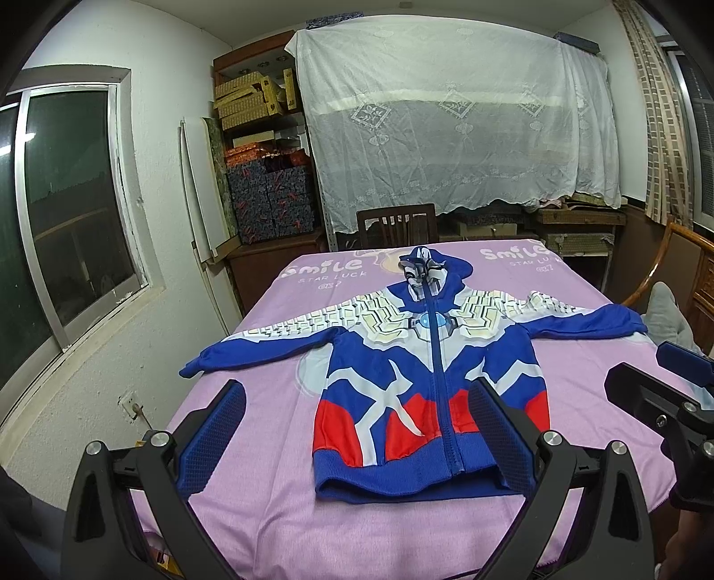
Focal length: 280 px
What's the additional depth of point (235, 229) compared with point (479, 95)?
Options: 121.7 cm | 60.7 cm
60.7 cm
What's the additional depth of point (263, 244) compared with point (514, 138)?
Options: 129.5 cm | 31.6 cm | 50.6 cm | 80.9 cm
50.6 cm
What's the additional depth of point (496, 110) compared with point (371, 344)?
Options: 30.6 cm | 17.2 cm | 54.6 cm
54.6 cm
Looking at this photo, what's the depth of point (501, 147)?
Options: 109.1 cm | 213.0 cm
109.1 cm
Taking depth into account, what's the distance between point (235, 229) and point (479, 95)?
Options: 162.0 cm | 98.5 cm
162.0 cm
Find the real distance, not the image one, between point (263, 244) and point (496, 110).
Options: 75.8 cm | 151.7 cm
151.7 cm
How much distance lies between point (501, 147) and point (371, 344), point to point?
Options: 127.6 cm | 76.1 cm | 45.4 cm | 27.1 cm
127.6 cm
